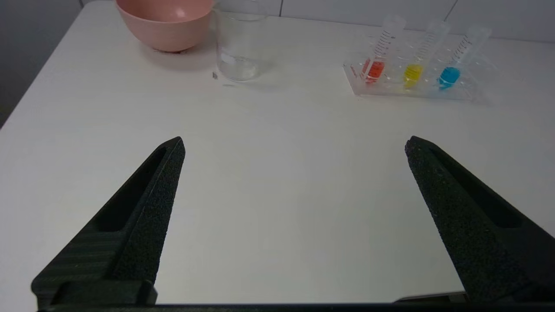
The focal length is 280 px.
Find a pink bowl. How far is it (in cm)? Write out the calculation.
Position in the image: (166, 23)
Edges: (127, 26), (208, 26)
Span in the image = 208 − 127 = 81 px
True span ≈ 12.1 cm
Depth = focal length × true span ÷ span in the image = 280 × 12.1 ÷ 81 = 41.8 cm
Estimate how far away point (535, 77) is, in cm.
57.4
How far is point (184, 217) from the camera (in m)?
0.303
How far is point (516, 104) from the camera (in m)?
0.511
